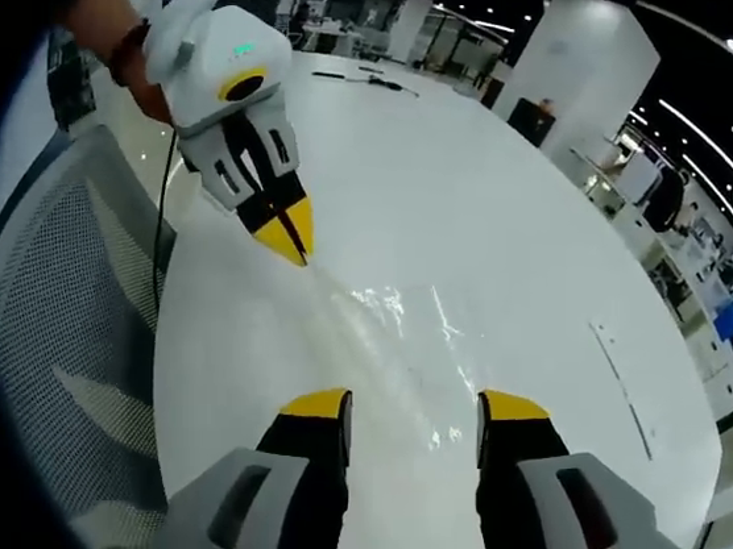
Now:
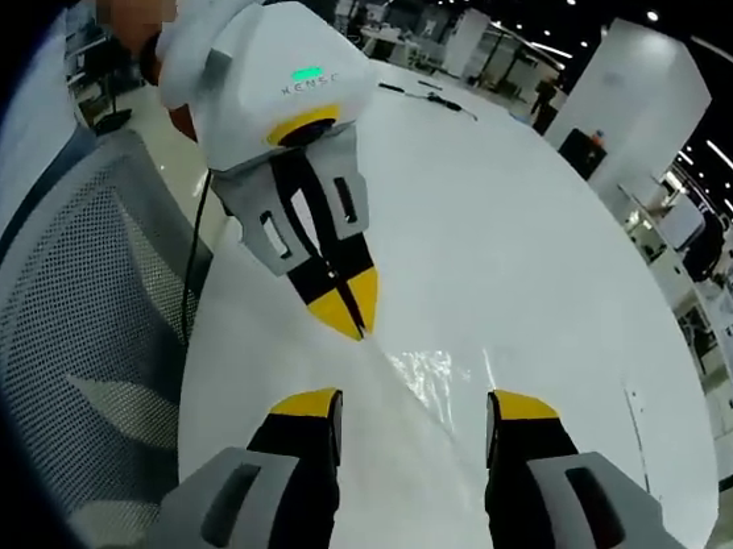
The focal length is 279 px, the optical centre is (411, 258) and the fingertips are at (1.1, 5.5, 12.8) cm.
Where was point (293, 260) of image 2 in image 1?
[241, 195]
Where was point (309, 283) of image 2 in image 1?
[254, 215]
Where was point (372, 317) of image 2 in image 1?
[310, 242]
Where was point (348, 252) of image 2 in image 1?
[285, 186]
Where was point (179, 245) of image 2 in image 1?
[147, 227]
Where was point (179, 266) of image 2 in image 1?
[148, 246]
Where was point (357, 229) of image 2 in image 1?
[290, 168]
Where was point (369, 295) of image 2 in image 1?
[306, 222]
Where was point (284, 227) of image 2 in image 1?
[232, 170]
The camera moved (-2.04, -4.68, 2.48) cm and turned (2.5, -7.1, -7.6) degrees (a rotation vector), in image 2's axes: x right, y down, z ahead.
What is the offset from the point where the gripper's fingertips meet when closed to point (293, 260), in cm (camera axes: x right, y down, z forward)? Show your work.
Match in image 1: (241, 195)
Lens distortion: too large to triangulate
Estimated depth ≈ 14.9 cm
Right of the camera ≈ -6.7 cm
Down from the camera ≈ 0.1 cm
From the fingertips = (right, down, depth) - fingertips = (-6.7, 0.1, 14.9) - (1.1, 5.5, 12.8) = (-7.8, -5.4, 2.1) cm
Between the fingers? no
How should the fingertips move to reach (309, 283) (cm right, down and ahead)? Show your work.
Match in image 1: (254, 215)
Lens distortion: too large to triangulate
Estimated depth ≈ 15.9 cm
Right of the camera ≈ -6.1 cm
Down from the camera ≈ 1.5 cm
From the fingertips = (right, down, depth) - fingertips = (-6.1, 1.5, 15.9) - (1.1, 5.5, 12.8) = (-7.2, -4.0, 3.1) cm
Between the fingers? no
